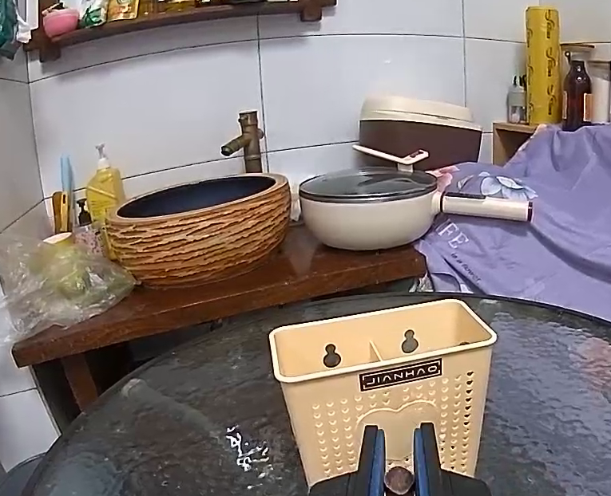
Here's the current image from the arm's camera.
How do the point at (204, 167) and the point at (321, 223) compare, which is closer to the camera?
The point at (321, 223)
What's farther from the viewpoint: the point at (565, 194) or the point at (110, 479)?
The point at (565, 194)
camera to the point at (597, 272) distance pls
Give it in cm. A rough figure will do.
About 80 cm
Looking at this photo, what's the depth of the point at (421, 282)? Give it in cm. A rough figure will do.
About 93 cm
